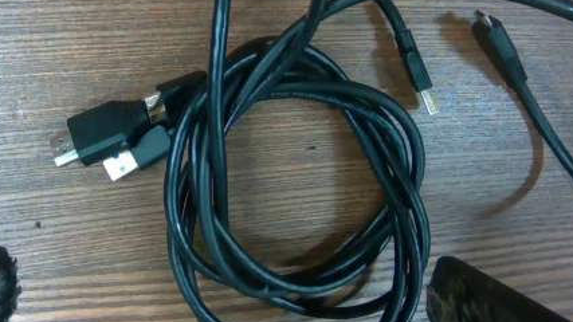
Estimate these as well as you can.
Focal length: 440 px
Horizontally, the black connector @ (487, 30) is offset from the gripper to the right.
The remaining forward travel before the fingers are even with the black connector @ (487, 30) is 5.4 in.
